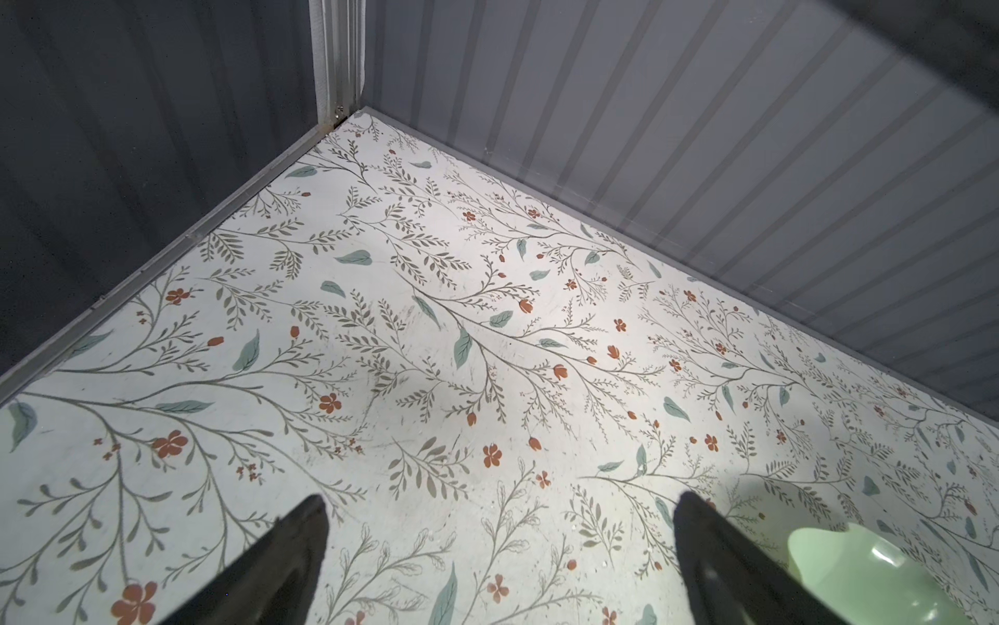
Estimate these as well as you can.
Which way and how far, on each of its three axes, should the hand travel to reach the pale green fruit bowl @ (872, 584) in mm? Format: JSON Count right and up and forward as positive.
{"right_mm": 301, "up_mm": -221, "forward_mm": 94}

